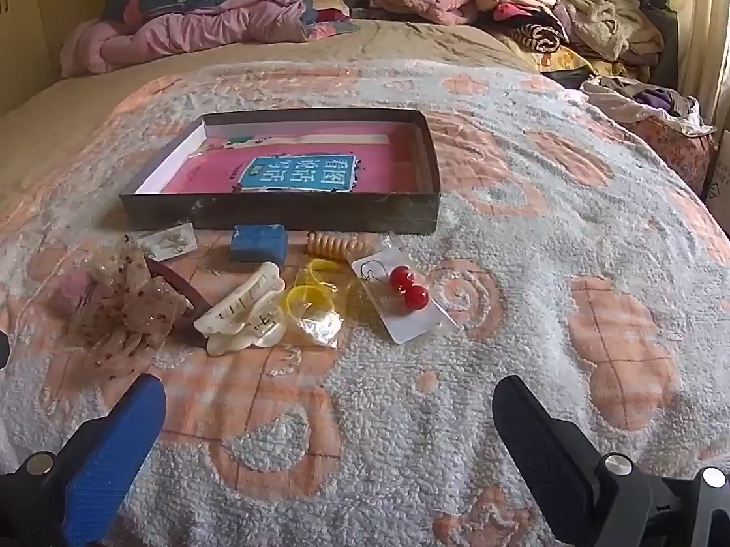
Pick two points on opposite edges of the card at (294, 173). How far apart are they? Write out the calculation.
Physical size ~ 12.4 cm
Endpoints: (243, 173), (355, 173)
Size in pixels = 355 - 243 = 112 px
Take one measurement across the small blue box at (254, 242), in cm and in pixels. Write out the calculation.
Physical size ~ 4.4 cm
Endpoints: (231, 239), (286, 246)
Size in pixels = sqrt((286 - 231)**2 + (246 - 239)**2) = 55 px
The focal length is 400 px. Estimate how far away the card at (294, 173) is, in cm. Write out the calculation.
Depth = focal length * physical size / size in pixels = 400 * 12.4 / 112 = 44.3 cm
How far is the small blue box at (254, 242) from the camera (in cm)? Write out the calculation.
Depth = focal length * physical size / size in pixels = 400 * 4.4 / 55 = 32.0 cm
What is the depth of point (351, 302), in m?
0.287
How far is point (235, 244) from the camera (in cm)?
30.0
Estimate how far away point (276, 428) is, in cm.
21.9
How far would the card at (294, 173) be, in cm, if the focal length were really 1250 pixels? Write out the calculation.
Depth = focal length * physical size / size in pixels = 1250 * 12.4 / 112 = 138.4 cm
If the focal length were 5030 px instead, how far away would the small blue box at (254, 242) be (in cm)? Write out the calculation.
Depth = focal length * physical size / size in pixels = 5030 * 4.4 / 55 = 402.4 cm
